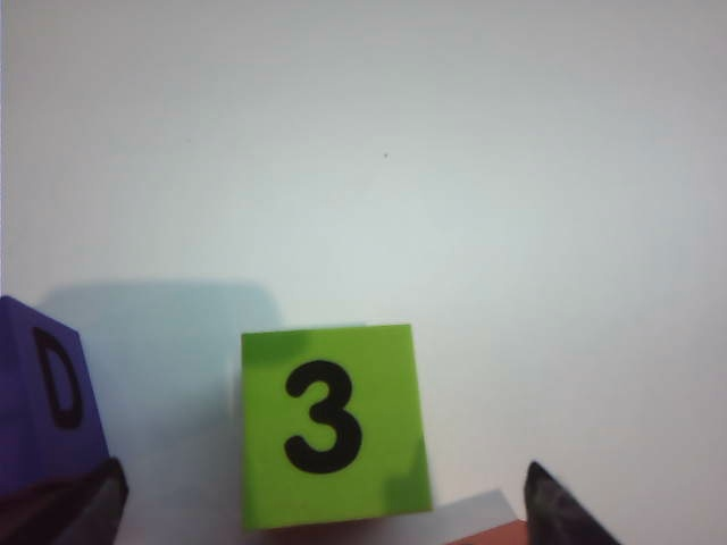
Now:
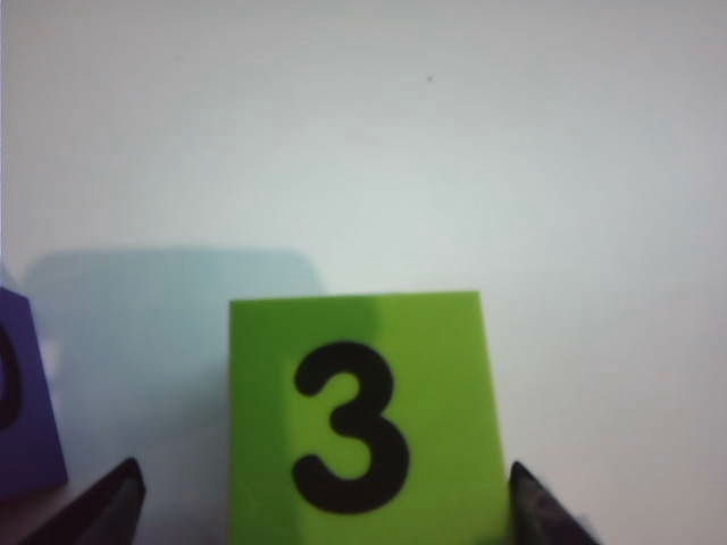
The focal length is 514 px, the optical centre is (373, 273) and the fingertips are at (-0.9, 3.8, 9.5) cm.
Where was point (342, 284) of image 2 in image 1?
[306, 313]
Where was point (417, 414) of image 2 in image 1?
[368, 409]
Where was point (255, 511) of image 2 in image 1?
[260, 472]
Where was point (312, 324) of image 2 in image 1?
[298, 349]
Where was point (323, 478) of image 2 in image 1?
[305, 451]
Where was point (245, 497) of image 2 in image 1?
[254, 464]
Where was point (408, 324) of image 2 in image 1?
[363, 348]
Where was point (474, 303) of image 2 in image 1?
[407, 333]
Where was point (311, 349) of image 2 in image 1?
[297, 366]
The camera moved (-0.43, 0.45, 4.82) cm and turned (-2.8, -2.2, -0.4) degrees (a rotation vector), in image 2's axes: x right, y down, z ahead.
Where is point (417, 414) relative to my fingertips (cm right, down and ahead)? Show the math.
Match in image 1: (368, 409)
Lens distortion: small
Without the rotation = (368, 409) rotated by (2.8, 2.2, 0.4) degrees = (387, 383)
Parallax in y = 383 - 414 = -31 px
Pixels from centre = 383 - 273 = 110 px
Depth = (focal length · move down - pixels from centre · move ahead) / parallax = (514 · 0.45 - 110 · 4.82) / (-31) = (231.3 - 530.2) / (-31) = -298.9 / (-31) = 9.6 cm
Right of the camera = (x - centre x) · depth / focal length = (417 - 373) · 9.6 / 514 = 0.8 cm
Down from the camera = (y - centre y) · depth / focal length = (414 - 273) · 9.6 / 514 = 2.6 cm
Offset = (right, down, depth) - fingertips = (0.8, 2.6, 9.6) - (-0.9, 3.8, 9.5) = (1.7, -1.2, 0.1) cm
Between the fingers? maybe
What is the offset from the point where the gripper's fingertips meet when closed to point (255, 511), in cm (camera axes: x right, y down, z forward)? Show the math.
Match in image 1: (260, 472)
Lens distortion: small
Without the rotation = (260, 472) rotated by (2.8, 2.2, 0.4) degrees = (281, 442)
Parallax in y = 442 - 511 = -69 px
Pixels from centre = 442 - 273 = 169 px
Depth = (focal length · move down - pixels from centre · move ahead) / parallax = (514 · 0.45 - 169 · 4.82) / (-69) = (231.3 - 814.58) / (-69) = -583.28 / (-69) = 8.5 cm
Right of the camera = (x - centre x) · depth / focal length = (255 - 373) · 8.5 / 514 = -2.0 cm
Down from the camera = (y - centre y) · depth / focal length = (511 - 273) · 8.5 / 514 = 3.9 cm
Offset = (right, down, depth) - fingertips = (-2.0, 3.9, 8.5) - (-0.9, 3.8, 9.5) = (-1.1, 0.1, -1.0) cm
Between the fingers? yes
